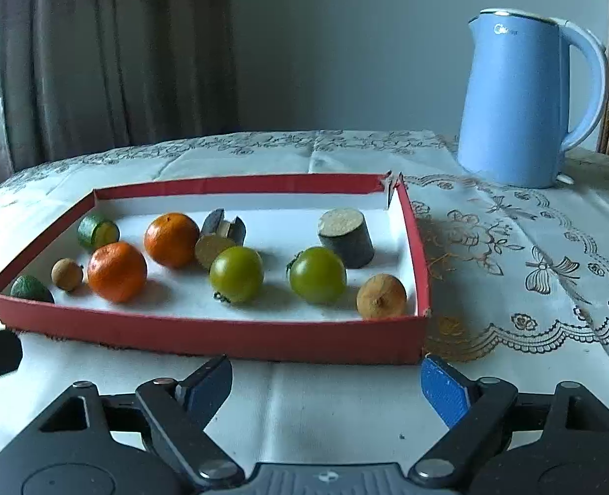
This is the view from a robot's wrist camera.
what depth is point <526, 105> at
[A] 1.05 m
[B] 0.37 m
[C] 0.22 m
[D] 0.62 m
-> B
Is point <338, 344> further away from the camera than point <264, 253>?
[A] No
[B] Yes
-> A
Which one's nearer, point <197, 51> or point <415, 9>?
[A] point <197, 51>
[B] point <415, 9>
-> B
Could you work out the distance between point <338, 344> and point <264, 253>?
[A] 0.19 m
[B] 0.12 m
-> B
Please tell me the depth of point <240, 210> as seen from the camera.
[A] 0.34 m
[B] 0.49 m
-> A
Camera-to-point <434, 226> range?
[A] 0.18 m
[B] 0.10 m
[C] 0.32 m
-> C
